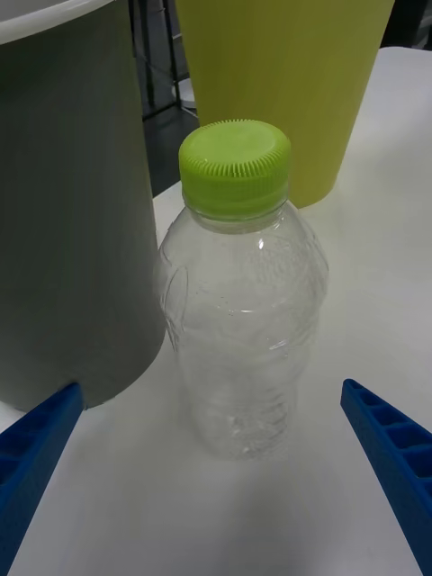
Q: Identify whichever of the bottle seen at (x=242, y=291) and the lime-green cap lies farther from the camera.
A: The bottle.
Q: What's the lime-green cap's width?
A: 1.2 inches.
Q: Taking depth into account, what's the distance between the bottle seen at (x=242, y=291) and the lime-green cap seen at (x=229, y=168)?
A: 1.5 inches.
